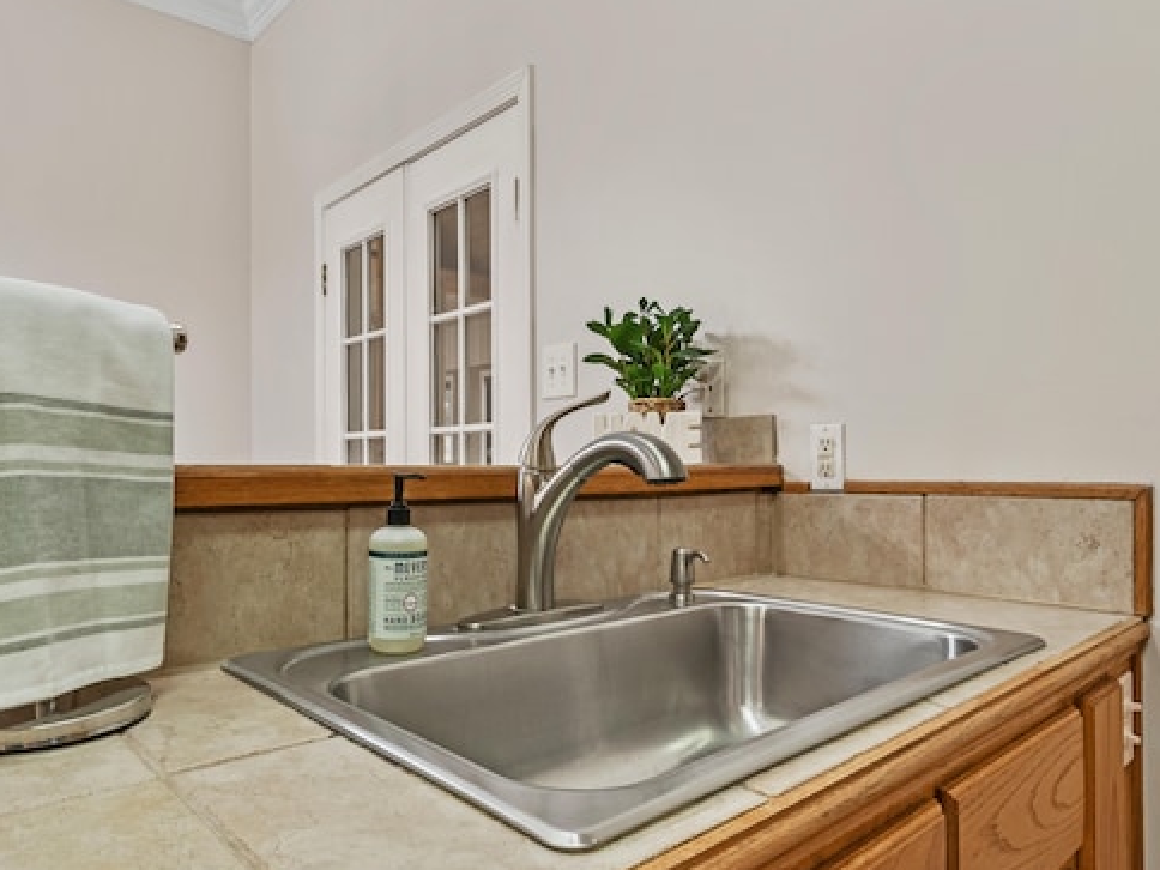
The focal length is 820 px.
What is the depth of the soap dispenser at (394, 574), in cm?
81.6
